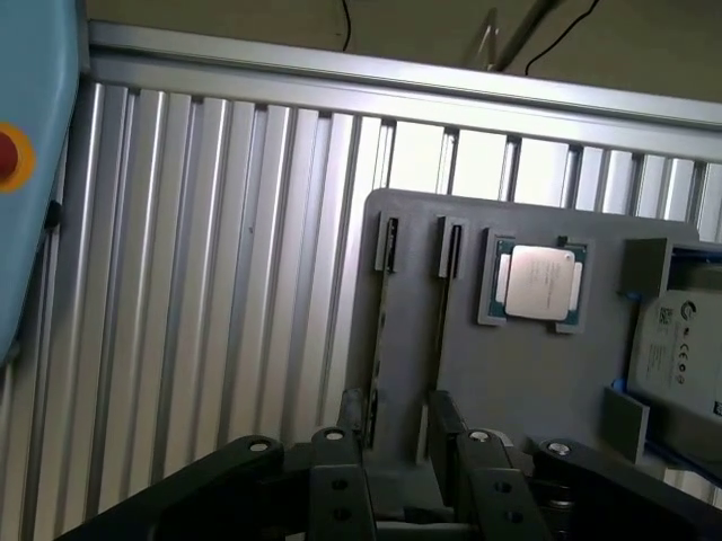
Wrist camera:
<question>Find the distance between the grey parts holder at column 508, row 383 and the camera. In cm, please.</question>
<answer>27.5cm</answer>
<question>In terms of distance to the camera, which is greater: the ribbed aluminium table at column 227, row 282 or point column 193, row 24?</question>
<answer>Point column 193, row 24</answer>
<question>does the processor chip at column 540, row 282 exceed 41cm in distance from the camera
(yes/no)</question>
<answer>No</answer>
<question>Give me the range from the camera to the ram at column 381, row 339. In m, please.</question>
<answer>0.275m</answer>
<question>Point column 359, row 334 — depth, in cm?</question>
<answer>28.0cm</answer>
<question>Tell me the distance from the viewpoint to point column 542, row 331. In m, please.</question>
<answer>0.274m</answer>
